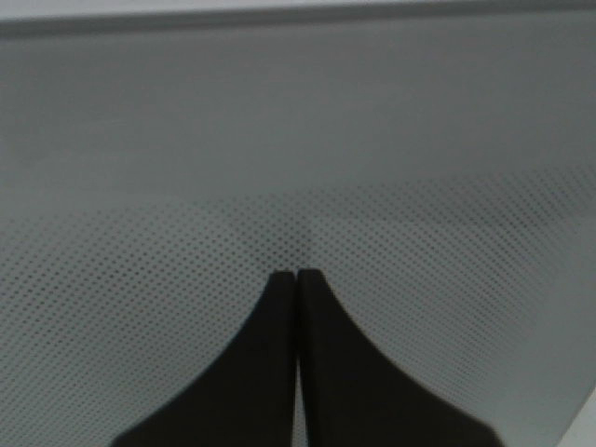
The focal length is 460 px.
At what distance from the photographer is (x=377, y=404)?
64 millimetres

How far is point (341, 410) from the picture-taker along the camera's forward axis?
0.06 m

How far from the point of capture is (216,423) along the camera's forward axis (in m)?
0.06

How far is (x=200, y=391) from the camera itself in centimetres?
7.0

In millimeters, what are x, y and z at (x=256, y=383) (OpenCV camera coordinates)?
(-6, 28, 71)

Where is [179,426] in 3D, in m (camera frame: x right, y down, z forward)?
(-0.015, 0.029, 0.060)

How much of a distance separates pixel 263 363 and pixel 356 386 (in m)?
0.02

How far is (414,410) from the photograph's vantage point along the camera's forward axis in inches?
2.44

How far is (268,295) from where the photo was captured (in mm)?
103

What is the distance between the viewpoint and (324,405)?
65mm

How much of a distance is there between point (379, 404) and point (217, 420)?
0.072ft

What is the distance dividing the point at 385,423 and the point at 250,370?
2.5 cm

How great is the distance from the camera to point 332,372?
74 mm
